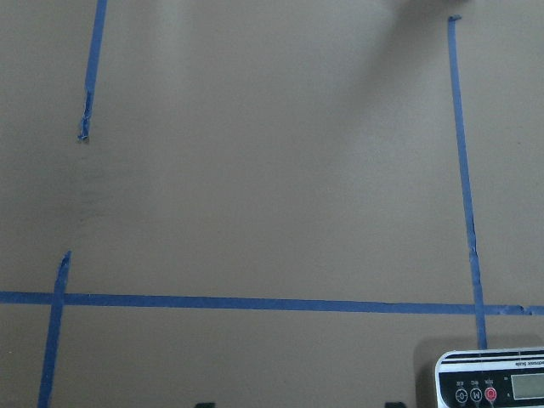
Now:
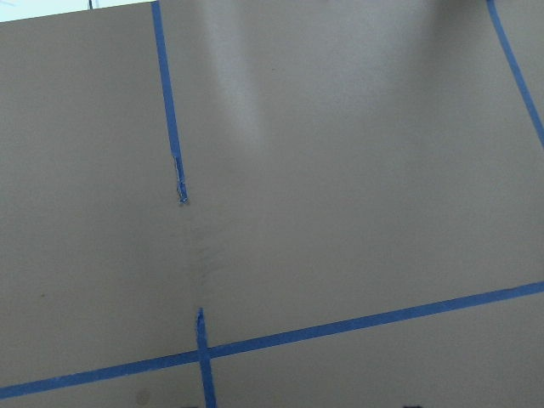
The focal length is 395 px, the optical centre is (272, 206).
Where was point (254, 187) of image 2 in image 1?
[161, 142]
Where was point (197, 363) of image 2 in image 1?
[49, 306]
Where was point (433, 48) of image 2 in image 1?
[383, 51]
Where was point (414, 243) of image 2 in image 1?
[307, 237]
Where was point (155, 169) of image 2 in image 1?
[61, 98]
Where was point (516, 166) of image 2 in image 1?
[429, 186]
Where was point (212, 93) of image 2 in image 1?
[146, 37]
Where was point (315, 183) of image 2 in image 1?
[226, 154]
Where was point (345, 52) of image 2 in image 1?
[294, 32]
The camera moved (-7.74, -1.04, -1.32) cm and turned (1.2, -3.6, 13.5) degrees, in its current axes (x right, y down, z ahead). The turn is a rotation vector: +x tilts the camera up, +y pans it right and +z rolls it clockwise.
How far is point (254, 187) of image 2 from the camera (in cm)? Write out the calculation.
In image 1: (161, 142)
Lens distortion: small
Without the rotation = (161, 142) rotated by (-1.2, 3.6, -13.5) degrees = (177, 176)
Shift in x = 177 − 254 = -77 px
Pixels from centre = 177 − 272 = -95 px
Depth = (focal length × move right − pixels from centre × move ahead) ÷ shift = (395 × (-7.74) − (-95) × (-1.32)) ÷ (-77) = (-3057.3 − 125.4) ÷ (-77) = -3182.7 ÷ (-77) = 41.3 cm
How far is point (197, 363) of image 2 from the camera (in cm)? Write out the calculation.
In image 1: (49, 306)
Lens distortion: small
Without the rotation = (49, 306) rotated by (-1.2, 3.6, -13.5) degrees = (108, 357)
Shift in x = 108 − 197 = -89 px
Pixels from centre = 108 − 272 = -164 px
Depth = (focal length × move right − pixels from centre × move ahead) ÷ shift = (395 × (-7.74) − (-164) × (-1.32)) ÷ (-89) = (-3057.3 − 216.48) ÷ (-89) = -3273.78 ÷ (-89) = 36.8 cm
